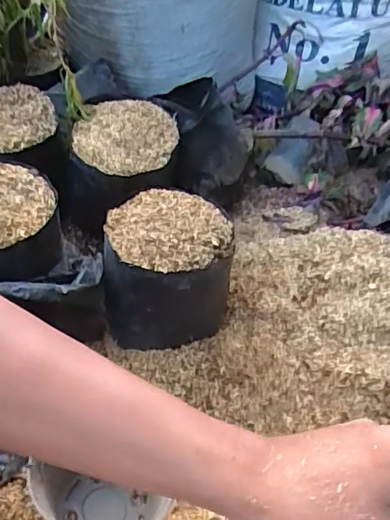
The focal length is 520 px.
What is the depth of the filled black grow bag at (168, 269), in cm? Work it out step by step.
Endpoints: (168, 189), (168, 349)
Real span ≈ 19.8 cm
Span in the image = 349 − 189 = 160 px
Distance from the camera = focal length × real span / span in the image = 520 × 19.8 / 160 = 64.3 cm
